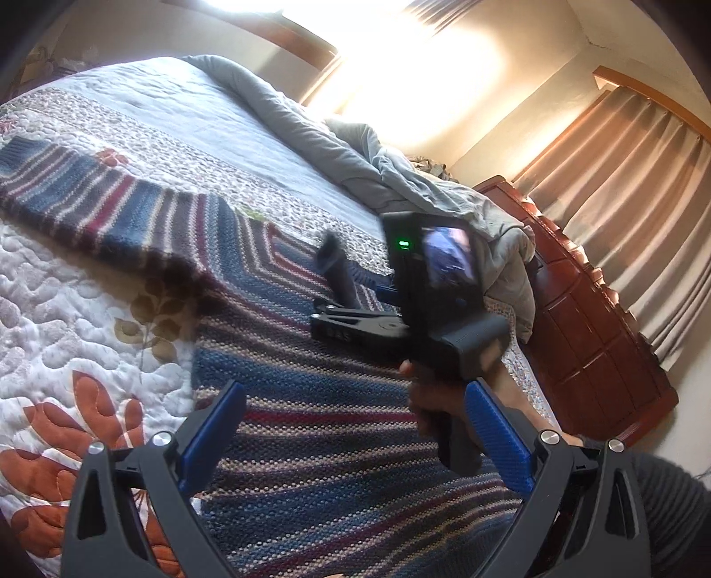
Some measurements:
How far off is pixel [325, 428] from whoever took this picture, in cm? Its depth is about 20.8 centimeters.
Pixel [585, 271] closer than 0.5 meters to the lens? no
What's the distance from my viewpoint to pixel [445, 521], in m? Roughly 0.208 meters.
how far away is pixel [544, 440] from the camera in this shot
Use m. The camera is 0.064 meters from pixel [544, 440].
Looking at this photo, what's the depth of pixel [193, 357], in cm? Depth: 17.4 centimeters.
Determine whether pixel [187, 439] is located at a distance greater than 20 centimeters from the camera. no
